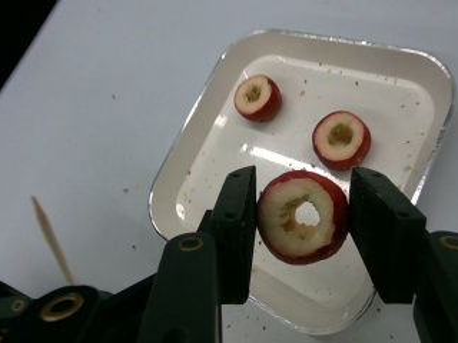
As a diptych made by cutting this image in two, which panel shows the apple slice at (301, 243), left or right? Answer: right
A gripper starting at the camera moves straight at a fixed speed. Which of the apple slice at (301, 243) or the cored hawthorn slice at (341, 139) takes less time to reach? Answer: the apple slice
